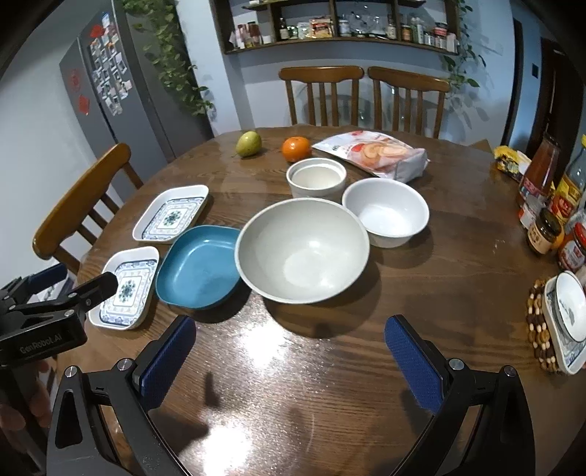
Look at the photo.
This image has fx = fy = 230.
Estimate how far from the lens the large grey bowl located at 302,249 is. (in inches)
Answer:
11.4 in.
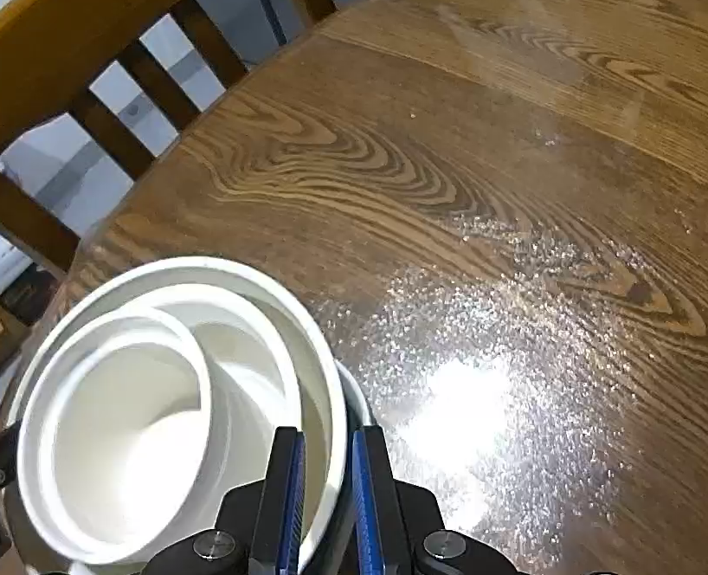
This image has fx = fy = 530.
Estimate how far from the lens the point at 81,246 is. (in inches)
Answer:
12.8 in.
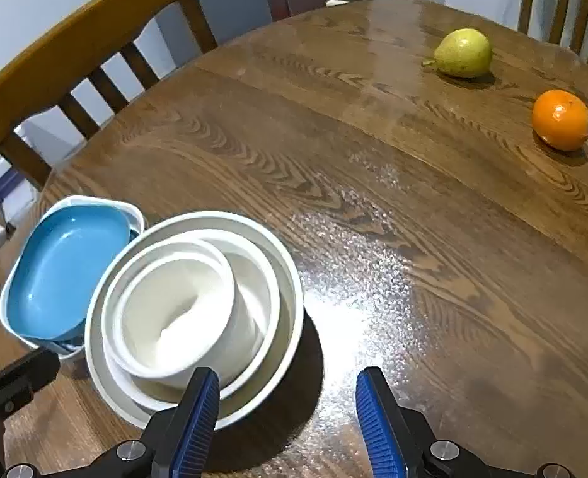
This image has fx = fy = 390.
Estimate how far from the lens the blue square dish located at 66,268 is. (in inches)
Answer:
12.3 in.
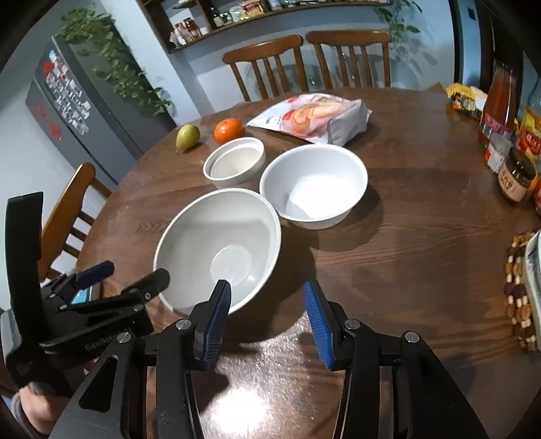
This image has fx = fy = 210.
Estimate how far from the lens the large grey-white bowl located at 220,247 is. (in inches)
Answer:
9.7 in.
